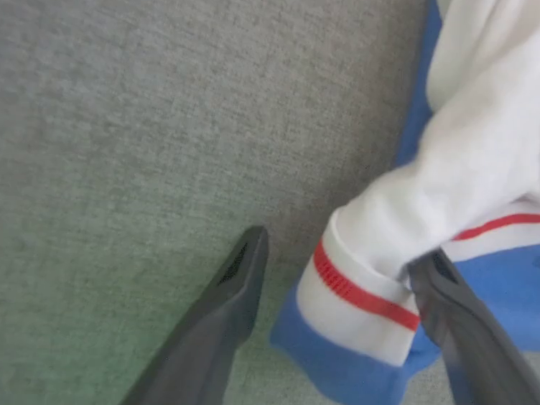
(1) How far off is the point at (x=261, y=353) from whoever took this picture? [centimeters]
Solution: ~11.0cm
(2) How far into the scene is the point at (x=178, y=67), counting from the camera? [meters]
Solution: ~0.092m
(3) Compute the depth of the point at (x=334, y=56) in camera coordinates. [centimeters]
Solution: ~10.6cm
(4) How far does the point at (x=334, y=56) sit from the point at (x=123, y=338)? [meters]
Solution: ~0.099m
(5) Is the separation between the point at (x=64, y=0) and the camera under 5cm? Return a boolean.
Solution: False
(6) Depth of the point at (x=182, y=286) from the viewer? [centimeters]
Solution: ~9.7cm
